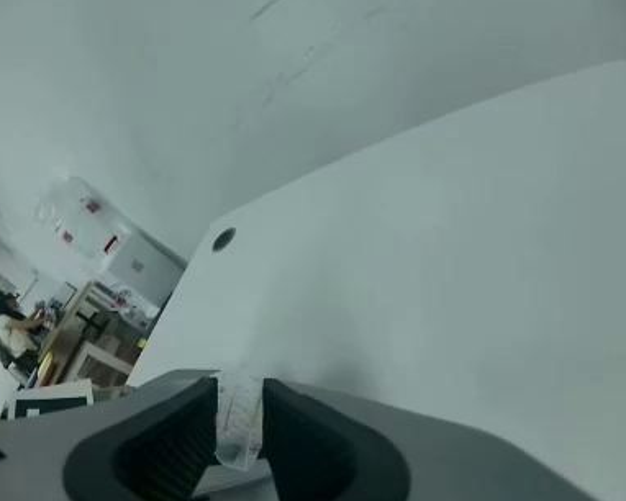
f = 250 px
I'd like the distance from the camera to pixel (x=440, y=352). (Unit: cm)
18.9 cm

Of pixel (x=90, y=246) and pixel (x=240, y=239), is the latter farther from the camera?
no

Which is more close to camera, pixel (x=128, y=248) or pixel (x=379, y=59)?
pixel (x=379, y=59)

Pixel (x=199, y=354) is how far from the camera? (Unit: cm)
31.8 cm

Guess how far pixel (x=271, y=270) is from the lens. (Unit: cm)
36.1 cm

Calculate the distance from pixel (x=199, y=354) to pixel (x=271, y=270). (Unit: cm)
16.5 cm

